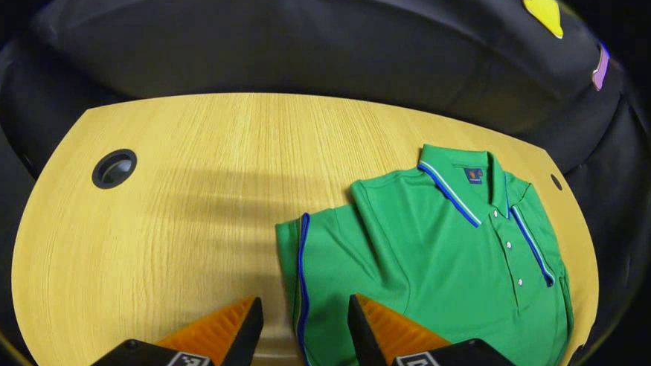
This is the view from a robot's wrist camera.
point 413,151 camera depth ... 28.1 cm
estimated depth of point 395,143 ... 28.2 cm
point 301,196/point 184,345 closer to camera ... point 184,345
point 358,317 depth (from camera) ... 11.0 cm
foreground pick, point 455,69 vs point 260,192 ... point 260,192
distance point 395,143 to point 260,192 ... 17.9 cm
